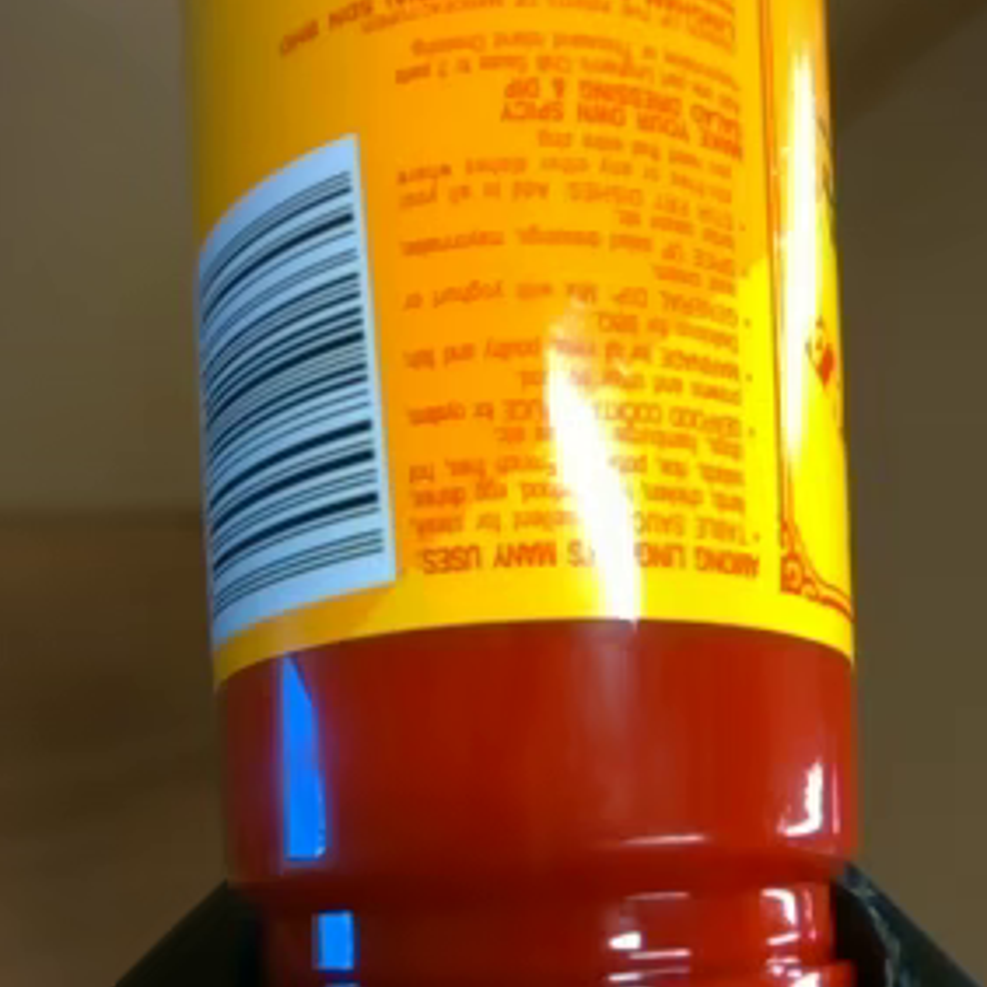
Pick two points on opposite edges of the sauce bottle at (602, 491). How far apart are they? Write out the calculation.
Physical size ≈ 4.5 cm
Endpoints: (207, 506), (840, 483)
Size in the image = √((840 − 207)² + (506 − 483)²) = 633 px
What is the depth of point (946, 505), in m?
0.68
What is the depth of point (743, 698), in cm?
7.2
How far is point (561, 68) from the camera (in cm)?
7.3
